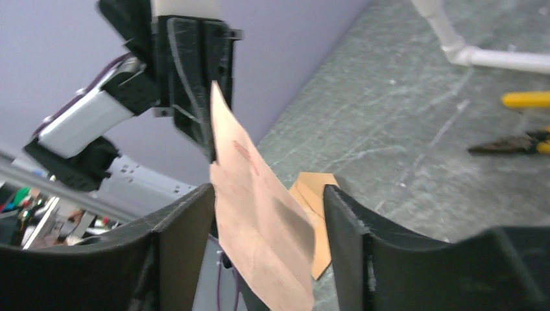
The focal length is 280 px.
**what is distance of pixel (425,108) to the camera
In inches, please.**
20.1 inches

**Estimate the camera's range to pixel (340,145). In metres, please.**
0.625 metres

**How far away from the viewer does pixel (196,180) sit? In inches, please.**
35.8 inches

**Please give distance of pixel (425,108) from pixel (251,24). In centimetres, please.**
52.9 centimetres

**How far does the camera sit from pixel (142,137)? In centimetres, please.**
79.5 centimetres

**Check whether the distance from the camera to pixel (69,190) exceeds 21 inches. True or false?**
True

